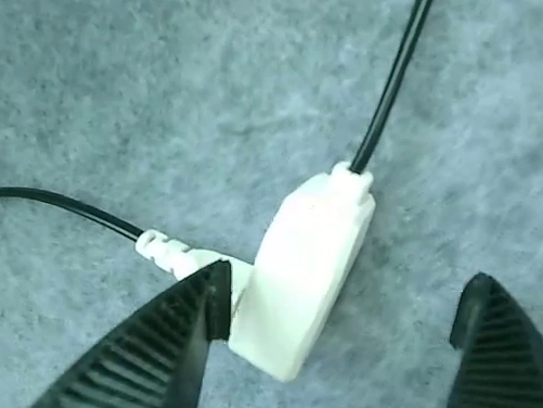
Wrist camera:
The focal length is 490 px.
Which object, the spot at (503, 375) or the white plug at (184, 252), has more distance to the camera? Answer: the white plug at (184, 252)
